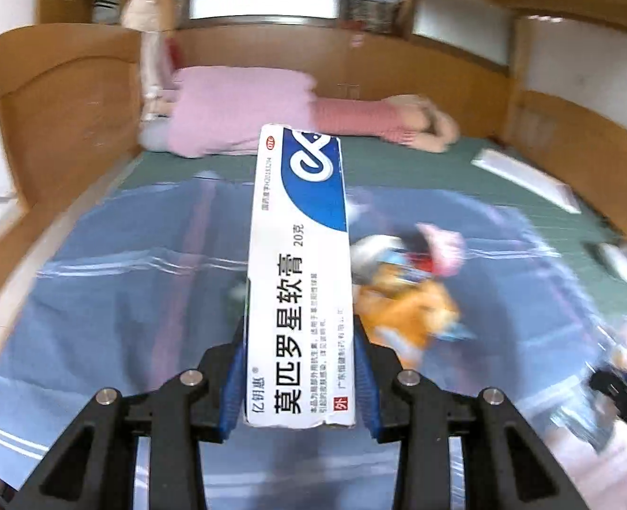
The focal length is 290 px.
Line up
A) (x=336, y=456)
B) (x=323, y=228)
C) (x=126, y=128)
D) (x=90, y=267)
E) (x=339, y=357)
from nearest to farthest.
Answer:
(x=339, y=357)
(x=323, y=228)
(x=336, y=456)
(x=90, y=267)
(x=126, y=128)

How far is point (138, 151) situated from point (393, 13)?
1491 millimetres

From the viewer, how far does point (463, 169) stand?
0.954m

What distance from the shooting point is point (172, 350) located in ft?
1.008

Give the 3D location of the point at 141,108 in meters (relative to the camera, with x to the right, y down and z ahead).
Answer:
(-0.631, -0.545, 0.837)

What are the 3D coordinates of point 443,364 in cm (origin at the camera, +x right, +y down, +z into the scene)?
(16.8, 14.0, 32.6)

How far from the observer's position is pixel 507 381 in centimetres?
29.9

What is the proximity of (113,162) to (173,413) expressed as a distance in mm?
907

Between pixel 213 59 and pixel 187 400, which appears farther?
pixel 213 59

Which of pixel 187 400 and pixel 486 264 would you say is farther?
pixel 486 264

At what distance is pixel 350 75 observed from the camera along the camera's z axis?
1240 mm

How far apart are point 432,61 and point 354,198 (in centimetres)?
120.7

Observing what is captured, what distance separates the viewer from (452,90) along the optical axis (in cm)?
132.6

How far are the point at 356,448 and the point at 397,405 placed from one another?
0.227 meters

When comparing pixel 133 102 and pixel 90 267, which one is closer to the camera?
pixel 90 267

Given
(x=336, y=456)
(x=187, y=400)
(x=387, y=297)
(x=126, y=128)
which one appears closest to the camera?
(x=187, y=400)

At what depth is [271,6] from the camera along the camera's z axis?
3.354ft

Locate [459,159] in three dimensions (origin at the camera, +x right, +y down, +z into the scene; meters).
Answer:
(0.603, -0.386, 1.040)

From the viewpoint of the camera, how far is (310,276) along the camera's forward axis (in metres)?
0.118

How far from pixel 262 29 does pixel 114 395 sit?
4.853 feet

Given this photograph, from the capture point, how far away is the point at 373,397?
74 millimetres

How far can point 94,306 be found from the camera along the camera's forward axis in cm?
33.3

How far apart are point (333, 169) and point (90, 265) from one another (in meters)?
0.474
